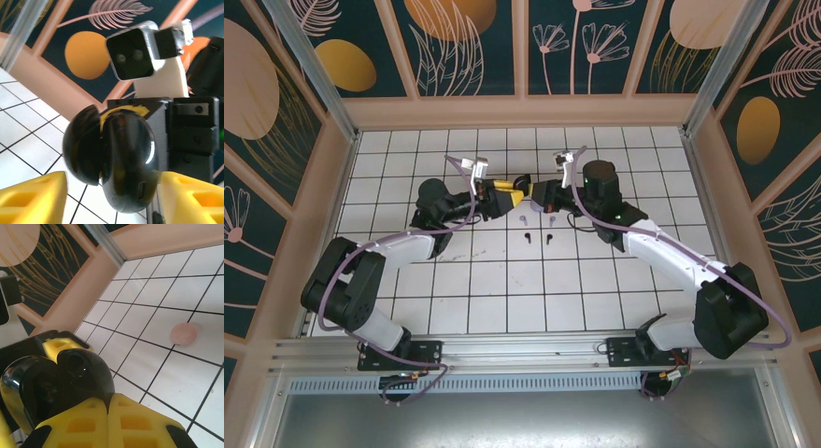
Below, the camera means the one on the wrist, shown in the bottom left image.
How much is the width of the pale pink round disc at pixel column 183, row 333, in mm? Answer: 50mm
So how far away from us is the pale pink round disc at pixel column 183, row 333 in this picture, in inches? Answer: 14.3in
